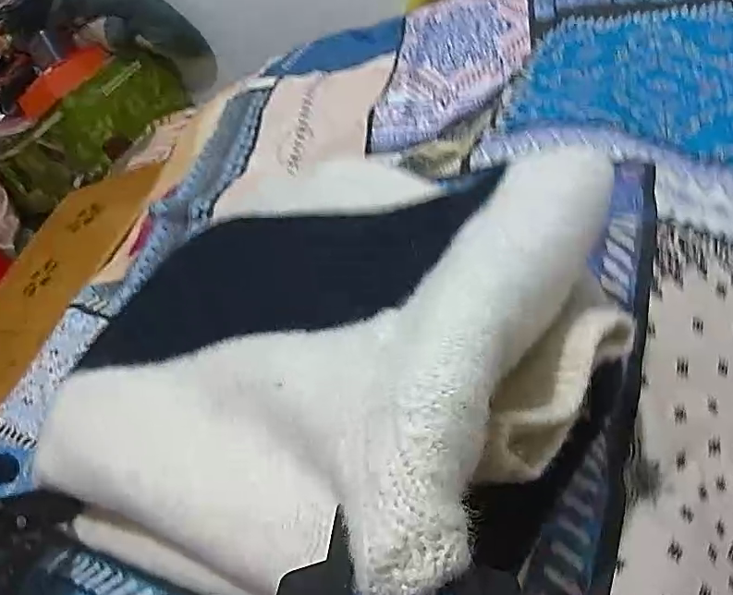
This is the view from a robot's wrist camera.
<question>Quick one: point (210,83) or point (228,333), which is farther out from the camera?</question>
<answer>I'd go with point (210,83).</answer>
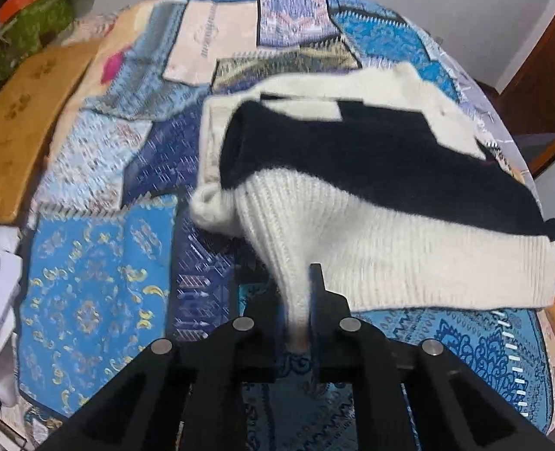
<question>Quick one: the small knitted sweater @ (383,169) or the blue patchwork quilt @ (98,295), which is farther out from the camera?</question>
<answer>I'd go with the blue patchwork quilt.</answer>
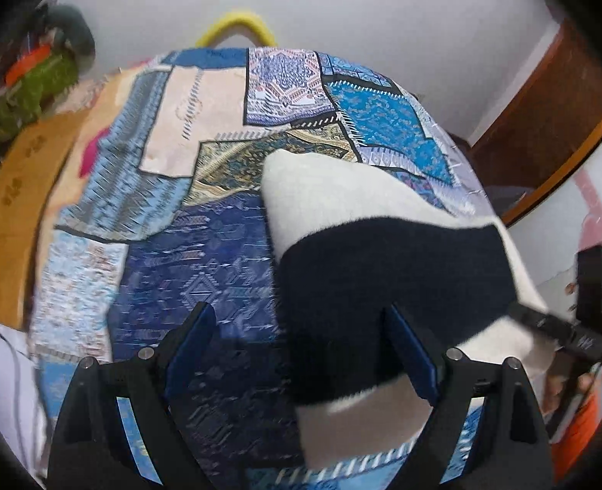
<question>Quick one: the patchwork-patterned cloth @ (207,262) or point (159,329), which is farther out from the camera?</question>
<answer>I'd go with the patchwork-patterned cloth @ (207,262).</answer>
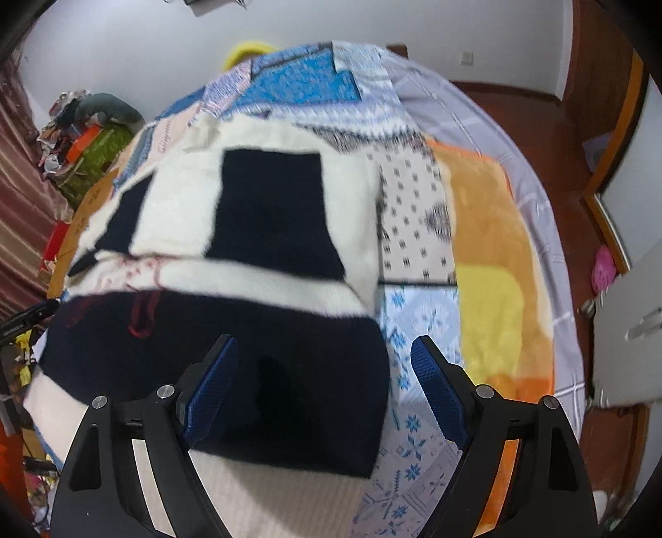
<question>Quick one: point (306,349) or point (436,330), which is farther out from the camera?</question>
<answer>I'd go with point (436,330).</answer>
